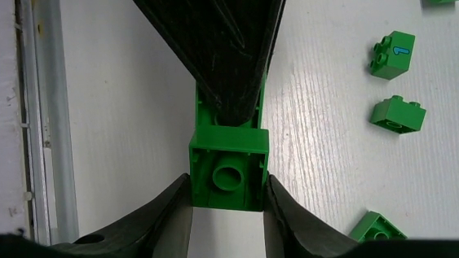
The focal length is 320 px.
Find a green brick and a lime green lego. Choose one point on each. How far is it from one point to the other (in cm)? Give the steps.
Green brick: at (399, 116), depth ≈ 26.6 cm
Lime green lego: at (393, 52), depth ≈ 26.9 cm
Difference in the image plane ≈ 5.5 cm
Depth difference = 26.9 − 26.6 = 0.3 cm
Total distance = √(difference in the image plane² + depth difference²) = √(5.5² + 0.3²) = 5.5 cm
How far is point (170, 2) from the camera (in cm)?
12.1
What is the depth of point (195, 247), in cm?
28.7
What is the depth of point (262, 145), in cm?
13.1
